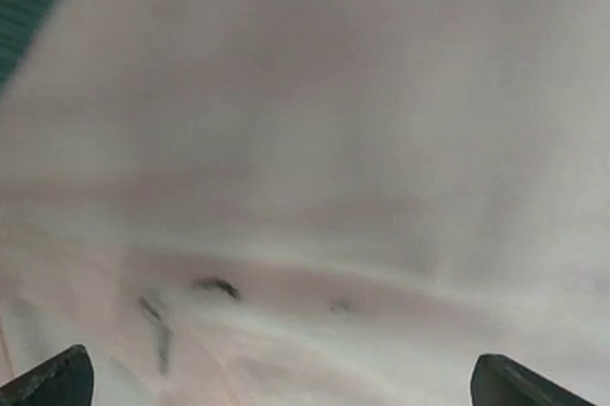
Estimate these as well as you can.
[request] Determine whether the gripper is lined up with the cloth seen at (341, 133) to a tolerance of 0.6 inches.
[reply] No
